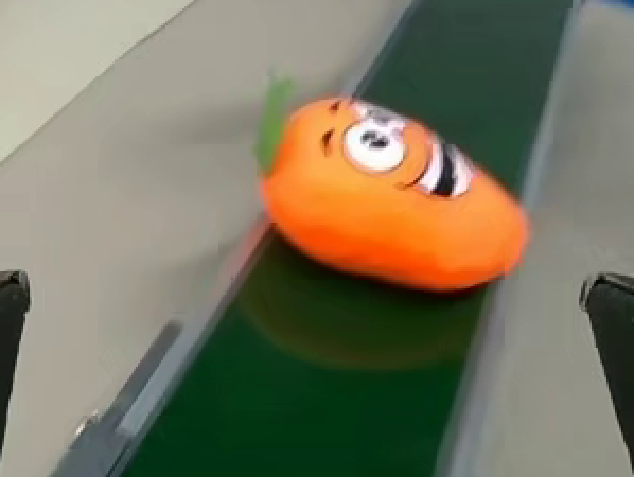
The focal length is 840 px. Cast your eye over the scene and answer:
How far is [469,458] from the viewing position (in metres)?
0.239

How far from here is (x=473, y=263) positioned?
0.275 m

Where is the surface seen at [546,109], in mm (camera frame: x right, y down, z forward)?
(102, -58, 389)

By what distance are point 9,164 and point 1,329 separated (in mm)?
307

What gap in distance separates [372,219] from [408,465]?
76 millimetres

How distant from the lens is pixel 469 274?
0.912 feet

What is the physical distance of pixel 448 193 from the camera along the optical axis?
27.1 centimetres

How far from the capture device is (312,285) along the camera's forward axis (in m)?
0.277

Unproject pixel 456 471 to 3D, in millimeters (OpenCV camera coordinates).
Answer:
(38, 65, 235)

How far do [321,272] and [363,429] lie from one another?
62 millimetres

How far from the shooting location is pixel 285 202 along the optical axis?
0.880ft

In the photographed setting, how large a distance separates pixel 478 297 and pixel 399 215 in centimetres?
4.4

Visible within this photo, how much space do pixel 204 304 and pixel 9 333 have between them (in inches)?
6.76

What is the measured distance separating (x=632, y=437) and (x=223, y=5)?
47.3cm

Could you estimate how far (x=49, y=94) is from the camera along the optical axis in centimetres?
41.7

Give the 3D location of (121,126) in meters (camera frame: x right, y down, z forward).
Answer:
(-0.099, -0.057, 0.414)

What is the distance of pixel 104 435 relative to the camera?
0.217m

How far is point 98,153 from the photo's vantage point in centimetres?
39.5
